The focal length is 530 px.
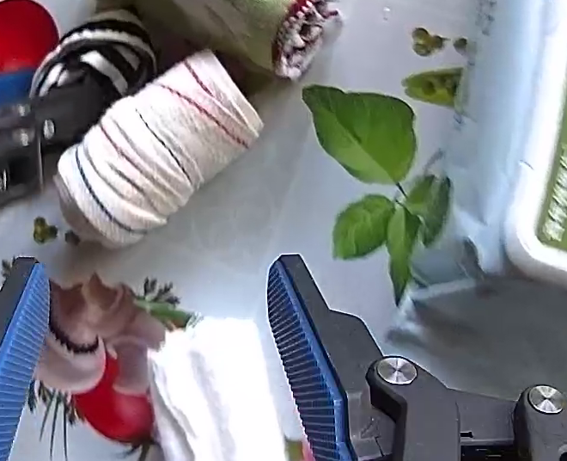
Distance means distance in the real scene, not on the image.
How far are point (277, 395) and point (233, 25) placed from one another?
0.14m

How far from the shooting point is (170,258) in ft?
0.70

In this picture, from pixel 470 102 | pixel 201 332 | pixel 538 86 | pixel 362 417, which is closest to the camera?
pixel 362 417

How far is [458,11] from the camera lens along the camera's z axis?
0.662 feet

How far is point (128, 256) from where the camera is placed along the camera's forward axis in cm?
21.7

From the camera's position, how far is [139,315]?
216mm

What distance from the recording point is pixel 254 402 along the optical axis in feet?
0.63

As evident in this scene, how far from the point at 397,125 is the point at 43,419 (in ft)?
0.67

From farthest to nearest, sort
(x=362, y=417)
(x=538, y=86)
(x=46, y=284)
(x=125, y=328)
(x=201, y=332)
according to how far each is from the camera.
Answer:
(x=125, y=328) > (x=201, y=332) > (x=538, y=86) > (x=46, y=284) > (x=362, y=417)

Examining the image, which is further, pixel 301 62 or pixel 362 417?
pixel 301 62

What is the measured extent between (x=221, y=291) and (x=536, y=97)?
137 millimetres

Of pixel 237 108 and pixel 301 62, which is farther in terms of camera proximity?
pixel 301 62

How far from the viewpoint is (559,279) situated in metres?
0.14

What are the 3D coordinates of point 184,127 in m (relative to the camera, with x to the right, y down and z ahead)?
(-0.034, -0.035, 0.175)

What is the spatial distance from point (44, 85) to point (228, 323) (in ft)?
0.40

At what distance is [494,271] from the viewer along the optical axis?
143 mm

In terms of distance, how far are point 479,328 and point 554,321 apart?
26mm

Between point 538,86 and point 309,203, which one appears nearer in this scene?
point 538,86

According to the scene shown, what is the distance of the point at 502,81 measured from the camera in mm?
150

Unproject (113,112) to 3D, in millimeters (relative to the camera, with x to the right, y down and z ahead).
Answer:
(-60, -42, 179)

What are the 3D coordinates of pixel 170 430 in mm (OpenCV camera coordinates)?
(-39, 78, 191)

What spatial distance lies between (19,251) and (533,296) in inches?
8.33

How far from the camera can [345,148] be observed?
0.681 ft
